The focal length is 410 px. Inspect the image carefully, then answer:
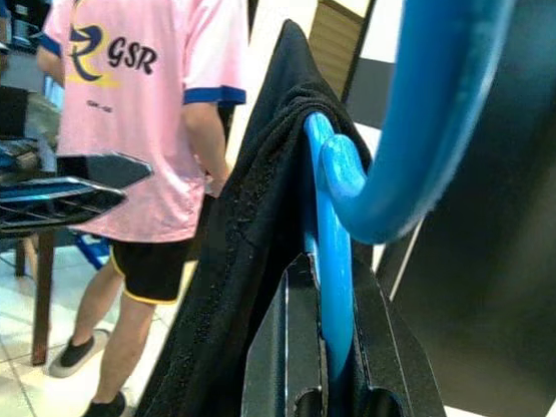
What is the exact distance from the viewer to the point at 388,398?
62 millimetres

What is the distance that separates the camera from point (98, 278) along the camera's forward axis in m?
1.19

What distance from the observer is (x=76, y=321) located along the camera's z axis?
1.25 metres

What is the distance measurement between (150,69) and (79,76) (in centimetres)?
16.4

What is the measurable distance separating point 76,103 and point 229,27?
0.36 meters

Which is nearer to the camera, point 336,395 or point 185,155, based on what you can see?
point 336,395

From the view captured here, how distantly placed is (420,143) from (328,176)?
0.02 metres

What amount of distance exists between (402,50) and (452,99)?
1.1 cm

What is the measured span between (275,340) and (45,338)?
1.52 m

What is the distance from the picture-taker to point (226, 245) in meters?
0.12

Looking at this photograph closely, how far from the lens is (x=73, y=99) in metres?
0.86

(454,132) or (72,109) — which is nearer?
(454,132)

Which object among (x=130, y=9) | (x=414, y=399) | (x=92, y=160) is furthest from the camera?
(x=130, y=9)

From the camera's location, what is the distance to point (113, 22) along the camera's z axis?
0.80 m

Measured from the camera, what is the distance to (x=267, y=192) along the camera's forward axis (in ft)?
0.37

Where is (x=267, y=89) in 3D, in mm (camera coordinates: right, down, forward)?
(-4, -45, 153)

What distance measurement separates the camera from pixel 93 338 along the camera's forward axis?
131.9 centimetres

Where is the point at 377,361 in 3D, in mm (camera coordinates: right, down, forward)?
(16, 25, 66)

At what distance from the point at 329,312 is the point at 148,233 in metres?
0.87

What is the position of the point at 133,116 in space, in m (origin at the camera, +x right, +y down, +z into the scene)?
(-0.295, -0.188, 0.831)

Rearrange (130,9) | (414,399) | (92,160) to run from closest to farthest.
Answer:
(414,399) → (92,160) → (130,9)

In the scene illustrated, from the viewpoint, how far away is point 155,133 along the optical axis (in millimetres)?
840

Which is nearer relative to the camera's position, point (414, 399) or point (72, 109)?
point (414, 399)
